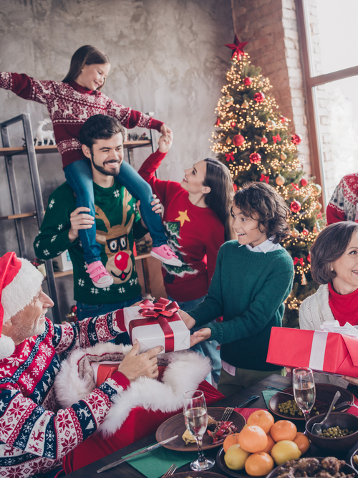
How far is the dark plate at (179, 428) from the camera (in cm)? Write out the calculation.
Edges: (156, 439), (245, 420)
True size parallel to the image plane ≈ 27.3 cm
Size in the image = √((245 − 156)² + (439 − 420)²) = 91 px
Focal length ≈ 460 px
Depth = focal length × true size ÷ size in the image = 460 × 27.3 ÷ 91 = 138.0 cm
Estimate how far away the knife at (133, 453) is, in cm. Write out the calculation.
Edges: (96, 471), (178, 435)
True size parallel to the image plane ≈ 24.9 cm
Size in the image = √((178 − 96)² + (471 − 435)²) = 90 px
Depth = focal length × true size ÷ size in the image = 460 × 24.9 ÷ 90 = 127.3 cm
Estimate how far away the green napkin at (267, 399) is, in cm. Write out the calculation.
Edges: (278, 391), (267, 409)
True size parallel to the image plane ≈ 7.3 cm
Size in the image = √((278 − 267)² + (409 − 391)²) = 21 px
Depth = focal length × true size ÷ size in the image = 460 × 7.3 ÷ 21 = 159.9 cm
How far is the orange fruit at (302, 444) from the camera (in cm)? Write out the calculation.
Edges: (296, 433), (307, 450)
True size parallel to the image plane ≈ 5.4 cm
Size in the image = √((307 − 296)² + (450 − 433)²) = 20 px
Depth = focal length × true size ÷ size in the image = 460 × 5.4 ÷ 20 = 124.2 cm
